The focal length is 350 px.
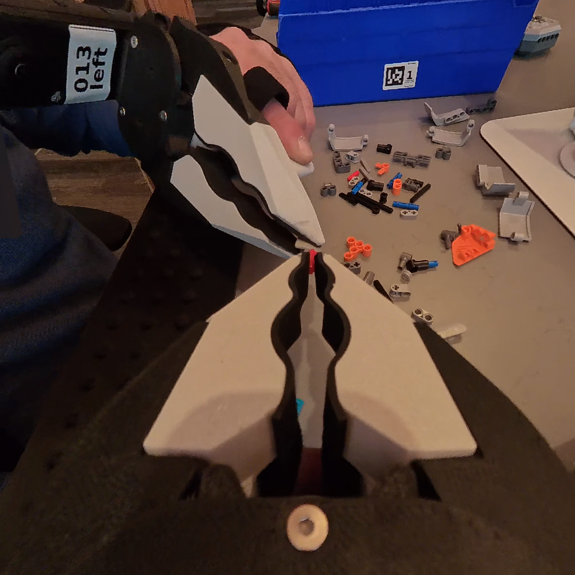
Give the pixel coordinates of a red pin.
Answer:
[312, 261]

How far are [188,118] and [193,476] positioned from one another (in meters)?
0.195

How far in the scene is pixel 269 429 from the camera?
0.225 ft

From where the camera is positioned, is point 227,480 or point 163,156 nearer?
point 227,480

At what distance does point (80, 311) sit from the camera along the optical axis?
0.902 ft

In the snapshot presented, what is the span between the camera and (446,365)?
0.078 meters

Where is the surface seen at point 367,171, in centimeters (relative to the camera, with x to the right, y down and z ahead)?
(8.5, -12.0, 35.4)

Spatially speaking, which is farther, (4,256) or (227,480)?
(4,256)

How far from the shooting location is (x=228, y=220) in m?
0.190

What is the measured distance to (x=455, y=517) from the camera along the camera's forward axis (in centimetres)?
4.9

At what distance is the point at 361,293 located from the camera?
0.104 m

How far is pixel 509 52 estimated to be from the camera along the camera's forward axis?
38.9 cm

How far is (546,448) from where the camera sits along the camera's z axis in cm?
6.1

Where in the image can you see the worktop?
(546, 322)

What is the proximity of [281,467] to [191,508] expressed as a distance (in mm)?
158

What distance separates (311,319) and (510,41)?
407 millimetres

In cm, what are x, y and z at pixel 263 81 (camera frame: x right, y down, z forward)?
(-1.1, -10.8, 18.4)

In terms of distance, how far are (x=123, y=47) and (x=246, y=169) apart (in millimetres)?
112

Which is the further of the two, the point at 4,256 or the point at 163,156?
the point at 4,256
